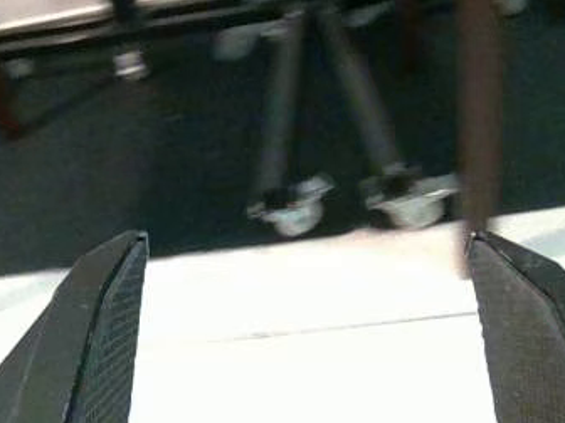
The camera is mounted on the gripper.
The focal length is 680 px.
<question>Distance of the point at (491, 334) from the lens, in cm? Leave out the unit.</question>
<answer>10.7</answer>
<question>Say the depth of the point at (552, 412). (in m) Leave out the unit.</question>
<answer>0.085</answer>
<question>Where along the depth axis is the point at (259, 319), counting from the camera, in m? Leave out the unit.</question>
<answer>1.024</answer>
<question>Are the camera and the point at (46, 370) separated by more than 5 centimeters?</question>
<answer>Yes</answer>
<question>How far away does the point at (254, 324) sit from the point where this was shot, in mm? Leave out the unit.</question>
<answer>1018</answer>
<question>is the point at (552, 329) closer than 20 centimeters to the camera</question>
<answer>Yes</answer>
